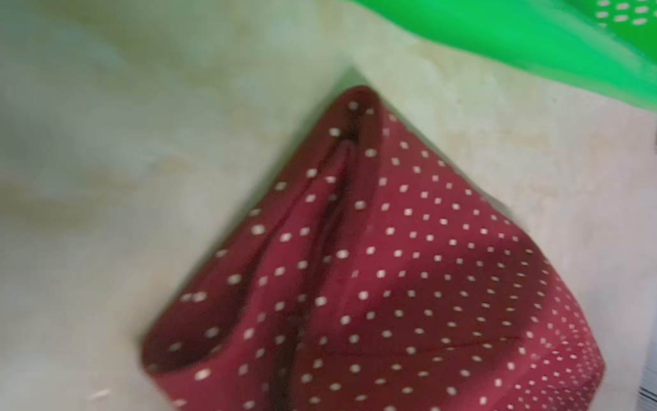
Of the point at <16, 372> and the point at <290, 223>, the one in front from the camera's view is the point at <16, 372>.
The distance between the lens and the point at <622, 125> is 41.4 cm.
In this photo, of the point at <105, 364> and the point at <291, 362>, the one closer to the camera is the point at <105, 364>.
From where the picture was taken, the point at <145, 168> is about 13.0 cm away.
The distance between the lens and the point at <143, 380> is 13.8 cm.
